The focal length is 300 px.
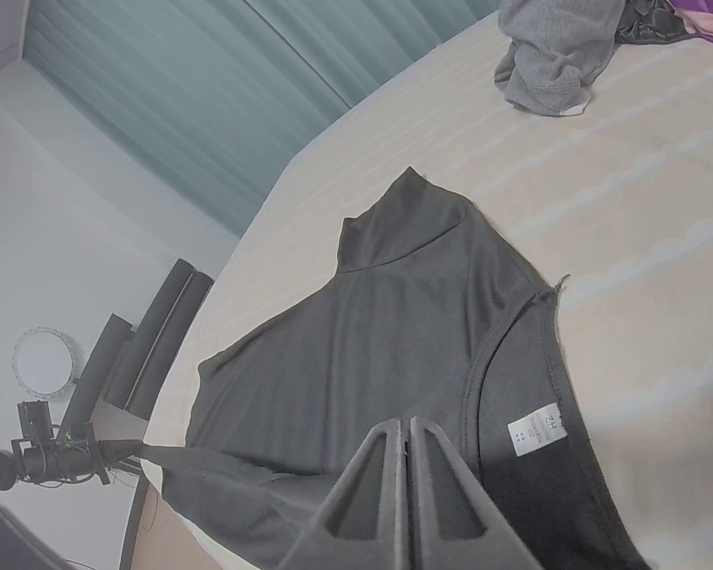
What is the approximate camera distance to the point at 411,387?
212mm

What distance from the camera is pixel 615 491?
0.093m

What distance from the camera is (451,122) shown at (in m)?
0.412

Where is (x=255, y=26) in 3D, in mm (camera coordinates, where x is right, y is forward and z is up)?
(-557, 1181, 1289)

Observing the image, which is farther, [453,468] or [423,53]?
[423,53]

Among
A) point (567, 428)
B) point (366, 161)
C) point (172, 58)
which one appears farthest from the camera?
point (172, 58)

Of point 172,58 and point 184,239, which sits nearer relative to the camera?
point 172,58

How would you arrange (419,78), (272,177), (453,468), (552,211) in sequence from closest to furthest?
(453,468) < (552,211) < (419,78) < (272,177)

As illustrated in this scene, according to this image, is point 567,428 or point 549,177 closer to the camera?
point 567,428

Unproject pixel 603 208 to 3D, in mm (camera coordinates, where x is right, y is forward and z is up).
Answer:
(180, 169, 55)

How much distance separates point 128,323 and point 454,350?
2.430 metres

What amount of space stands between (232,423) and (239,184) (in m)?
2.129

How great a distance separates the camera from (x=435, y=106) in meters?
0.507

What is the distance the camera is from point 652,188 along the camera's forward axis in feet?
0.467

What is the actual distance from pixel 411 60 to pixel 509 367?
152.1 cm

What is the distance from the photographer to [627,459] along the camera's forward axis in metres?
0.096

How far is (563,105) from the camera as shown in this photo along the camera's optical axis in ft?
0.755

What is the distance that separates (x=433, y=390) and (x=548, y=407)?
7.9cm

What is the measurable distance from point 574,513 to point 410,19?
1607 millimetres

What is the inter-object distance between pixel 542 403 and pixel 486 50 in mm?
729

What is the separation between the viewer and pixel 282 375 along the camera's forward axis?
35.5 centimetres

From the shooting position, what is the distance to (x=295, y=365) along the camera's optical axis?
0.346 m

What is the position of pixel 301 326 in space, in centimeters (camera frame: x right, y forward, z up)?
(-7.0, 38.2, -5.4)
